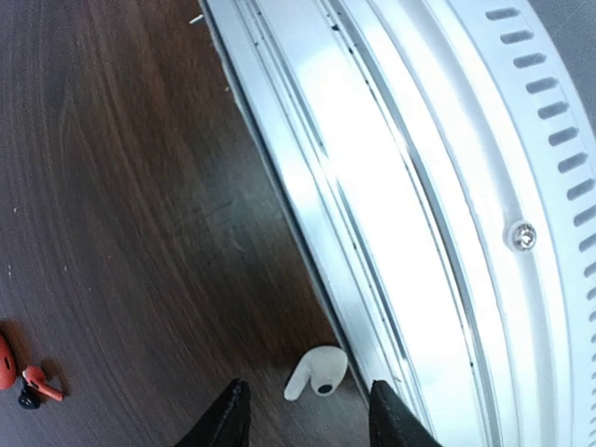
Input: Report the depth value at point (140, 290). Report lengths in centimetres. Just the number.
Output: 12.2
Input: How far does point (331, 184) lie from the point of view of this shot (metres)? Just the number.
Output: 0.105
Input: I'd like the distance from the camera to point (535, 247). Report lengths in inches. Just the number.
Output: 3.8
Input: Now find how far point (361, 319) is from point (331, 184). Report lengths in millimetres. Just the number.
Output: 49
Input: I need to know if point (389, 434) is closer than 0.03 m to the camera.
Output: no
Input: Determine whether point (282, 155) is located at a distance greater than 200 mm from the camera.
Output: no
